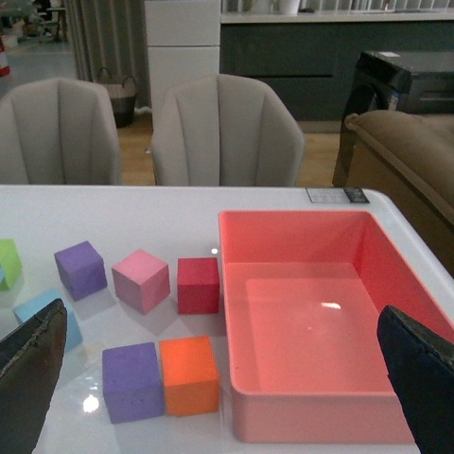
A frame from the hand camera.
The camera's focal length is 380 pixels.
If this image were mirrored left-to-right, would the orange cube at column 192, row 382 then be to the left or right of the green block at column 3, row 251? left
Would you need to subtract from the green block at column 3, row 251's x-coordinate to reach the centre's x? no
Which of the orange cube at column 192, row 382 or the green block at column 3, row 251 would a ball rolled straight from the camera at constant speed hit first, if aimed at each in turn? the orange cube
